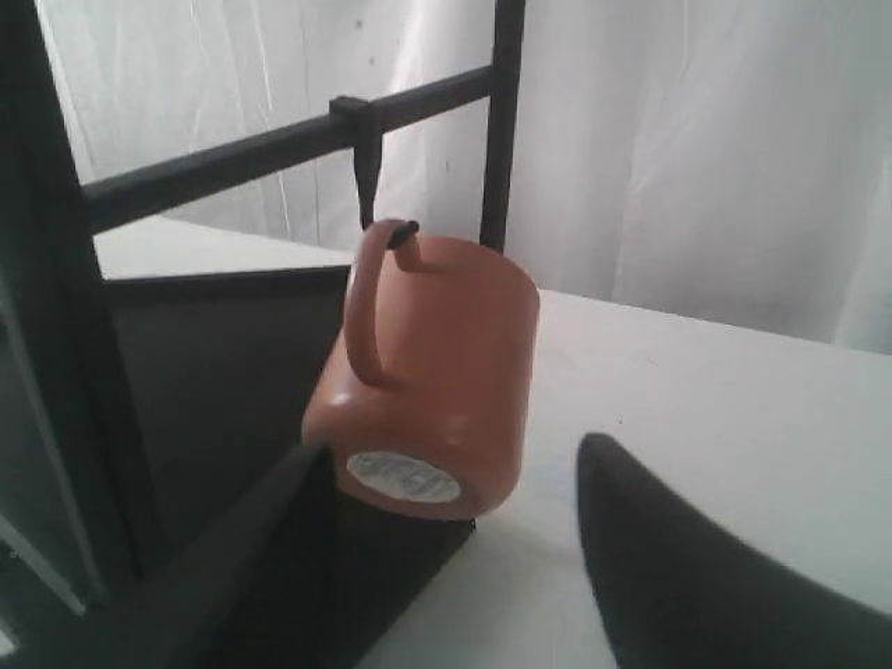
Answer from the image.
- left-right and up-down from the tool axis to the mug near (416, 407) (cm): 0.8 left and 5.1 down
